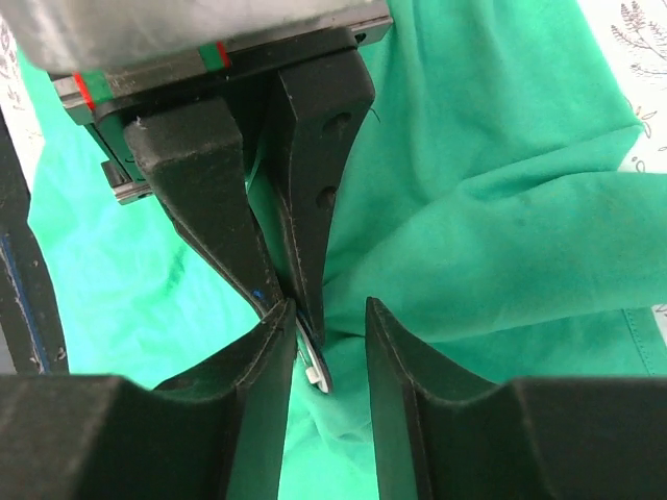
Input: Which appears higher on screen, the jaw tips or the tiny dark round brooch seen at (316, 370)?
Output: In the image, the jaw tips appear higher than the tiny dark round brooch seen at (316, 370).
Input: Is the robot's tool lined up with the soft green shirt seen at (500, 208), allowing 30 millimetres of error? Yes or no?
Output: No
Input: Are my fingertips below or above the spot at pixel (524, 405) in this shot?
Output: The fingertips appear above the spot at pixel (524, 405) in the shot.
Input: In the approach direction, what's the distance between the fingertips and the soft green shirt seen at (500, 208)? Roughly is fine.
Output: 0.04 metres along the approach axis.
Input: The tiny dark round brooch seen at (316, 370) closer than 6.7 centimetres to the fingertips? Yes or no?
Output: Yes
